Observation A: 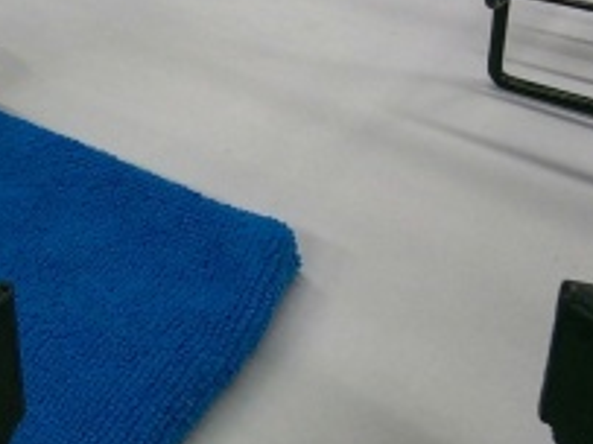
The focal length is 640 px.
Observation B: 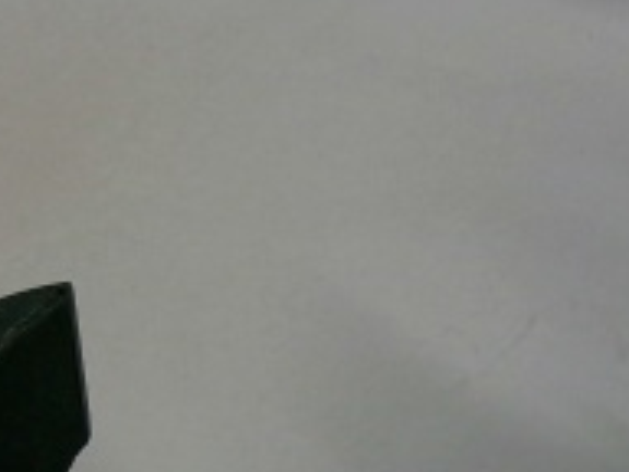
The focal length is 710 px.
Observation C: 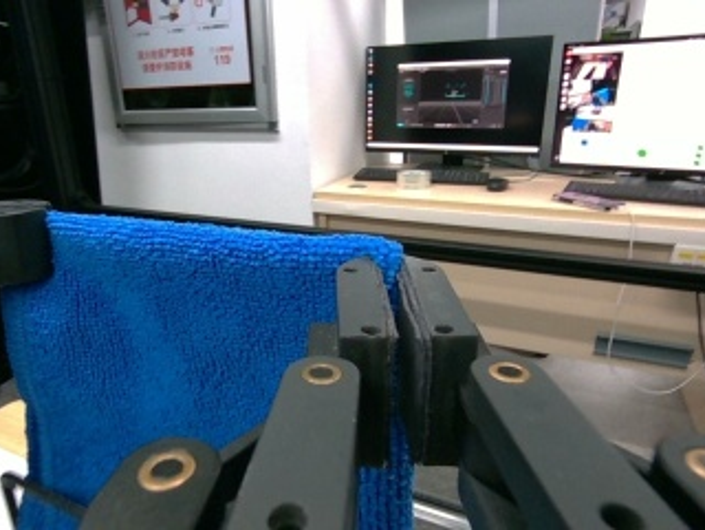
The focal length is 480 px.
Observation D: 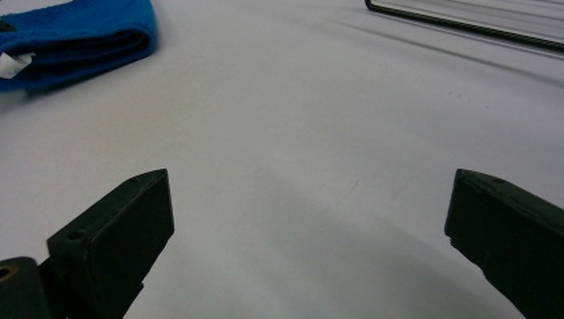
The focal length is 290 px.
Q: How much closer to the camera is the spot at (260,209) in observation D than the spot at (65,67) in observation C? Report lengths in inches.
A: 47.2 inches.
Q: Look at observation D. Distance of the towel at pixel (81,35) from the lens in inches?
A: Approx. 9.3 inches.
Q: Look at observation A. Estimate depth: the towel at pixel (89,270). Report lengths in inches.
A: Approx. 6.9 inches.
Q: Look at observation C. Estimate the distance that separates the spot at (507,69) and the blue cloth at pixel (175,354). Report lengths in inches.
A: Approx. 62.5 inches.
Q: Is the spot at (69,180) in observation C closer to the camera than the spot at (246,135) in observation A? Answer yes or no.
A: No.
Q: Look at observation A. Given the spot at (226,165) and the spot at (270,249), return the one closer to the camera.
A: The spot at (270,249).
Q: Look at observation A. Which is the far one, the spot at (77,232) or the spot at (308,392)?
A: The spot at (77,232).
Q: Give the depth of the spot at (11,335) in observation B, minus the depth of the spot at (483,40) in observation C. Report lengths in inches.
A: -56.2 inches.
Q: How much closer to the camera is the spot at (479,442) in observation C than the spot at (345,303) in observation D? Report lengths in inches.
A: 1.8 inches.
